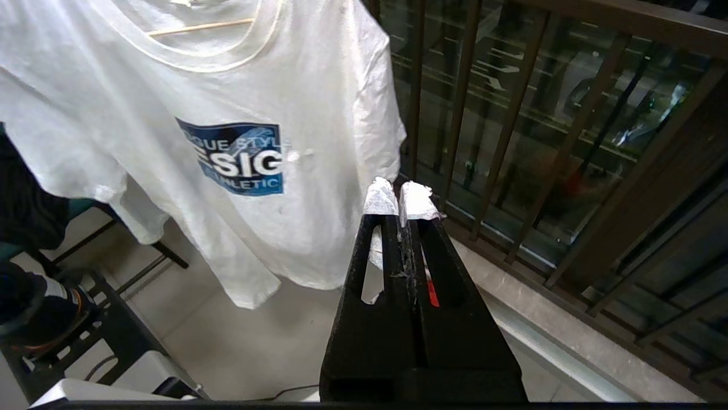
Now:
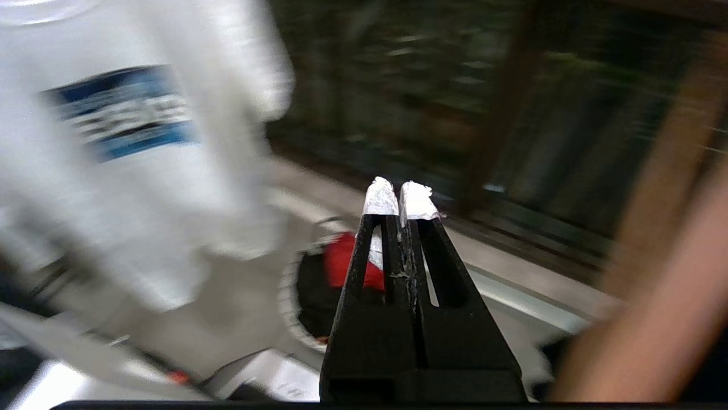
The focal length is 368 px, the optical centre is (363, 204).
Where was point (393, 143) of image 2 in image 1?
[501, 198]
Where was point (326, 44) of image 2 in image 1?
[450, 88]
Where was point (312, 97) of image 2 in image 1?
[423, 134]
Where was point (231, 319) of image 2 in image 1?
[298, 334]
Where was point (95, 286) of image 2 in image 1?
[188, 270]
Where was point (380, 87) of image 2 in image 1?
[501, 141]
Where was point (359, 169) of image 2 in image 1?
[456, 214]
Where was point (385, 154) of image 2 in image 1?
[489, 207]
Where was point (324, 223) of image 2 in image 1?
hidden
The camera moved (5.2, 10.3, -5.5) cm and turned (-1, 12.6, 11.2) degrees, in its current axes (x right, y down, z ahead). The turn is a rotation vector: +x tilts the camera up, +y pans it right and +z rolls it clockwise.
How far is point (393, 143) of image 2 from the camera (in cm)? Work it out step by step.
Match in image 1: (501, 198)
Lens distortion: small
With the camera's turn undone = (501, 198) rotated by (1, -12.6, -11.2) degrees = (411, 174)
Parallax in y = 174 - 143 = 31 px
Pixels from centre = 174 - 204 = -30 px
Depth = (focal length * move down - pixels from centre * move ahead) / parallax = (368 * 10.3 - (-30) * (-5.5)) / 31 = (3790.4 - 165) / 31 = 3625.4 / 31 = 116.9 cm
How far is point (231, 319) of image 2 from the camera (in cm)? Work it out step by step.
Match in image 1: (298, 334)
Lens distortion: small
With the camera's turn undone = (298, 334) rotated by (1, -12.6, -11.2) degrees = (239, 353)
Parallax in y = 353 - 319 = 34 px
Pixels from centre = 353 - 204 = 149 px
Depth = (focal length * move down - pixels from centre * move ahead) / parallax = (368 * 10.3 - 149 * (-5.5)) / 34 = (3790.4 - (-819.5)) / 34 = 4609.9 / 34 = 135.6 cm
